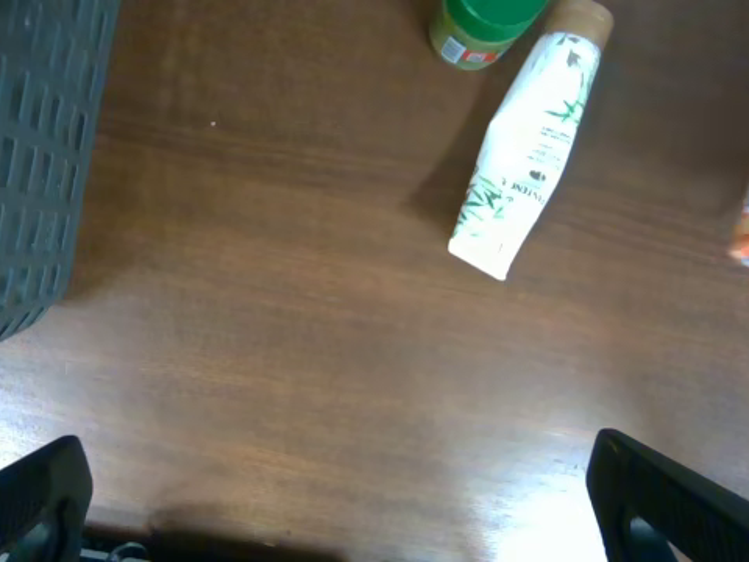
left/right shift for the tube near column 537, row 117 (centimetres)	right: 14.7
tool tip to the tube near column 537, row 117 along axis (centimetres)	33.1
required vertical end effector shift to the tube near column 537, row 117, wrist frame (centimetres)	up: 1.5
